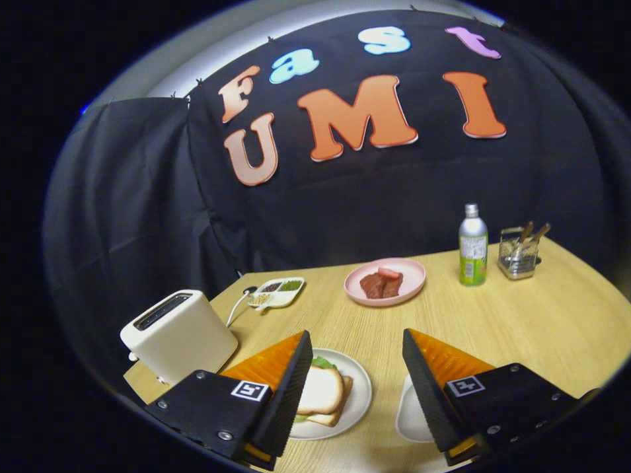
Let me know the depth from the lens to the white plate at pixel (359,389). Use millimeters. 227 millimeters
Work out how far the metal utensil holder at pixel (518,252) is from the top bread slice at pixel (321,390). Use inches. 18.8 inches
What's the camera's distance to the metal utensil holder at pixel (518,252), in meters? 0.304 meters
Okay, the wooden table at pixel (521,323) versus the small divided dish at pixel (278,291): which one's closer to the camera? the wooden table
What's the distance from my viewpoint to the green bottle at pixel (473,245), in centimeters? 34.3 centimeters
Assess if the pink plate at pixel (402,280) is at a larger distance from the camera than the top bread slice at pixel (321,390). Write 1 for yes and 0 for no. 1
